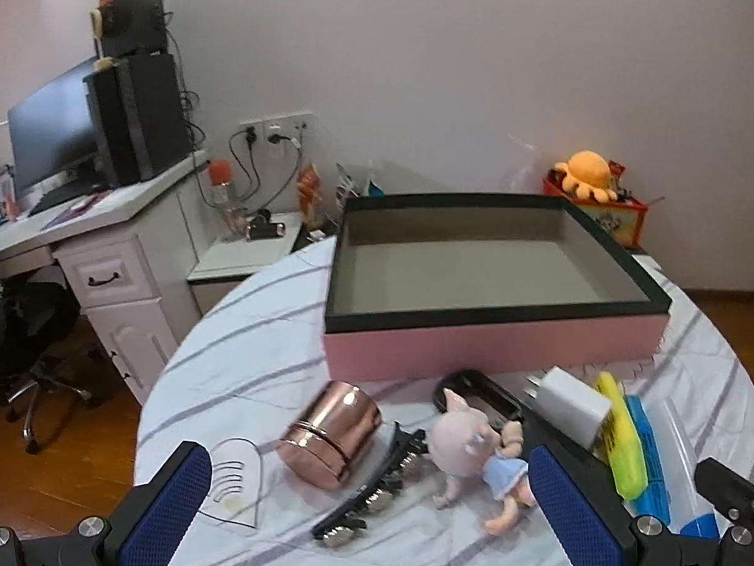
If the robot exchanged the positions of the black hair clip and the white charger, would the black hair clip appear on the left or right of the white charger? right
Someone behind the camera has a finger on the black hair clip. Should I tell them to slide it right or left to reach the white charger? right
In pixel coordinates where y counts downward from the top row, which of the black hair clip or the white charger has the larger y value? the black hair clip
